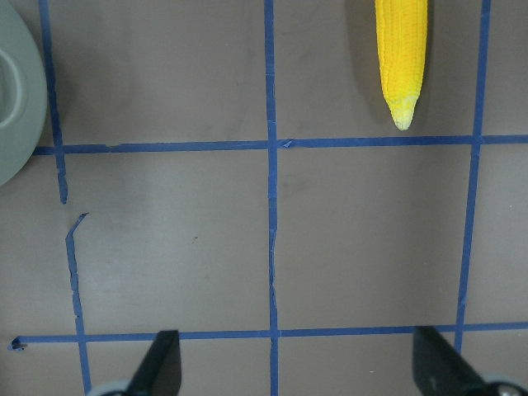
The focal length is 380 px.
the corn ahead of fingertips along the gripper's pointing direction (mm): 242
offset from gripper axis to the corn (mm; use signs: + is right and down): (121, -174)
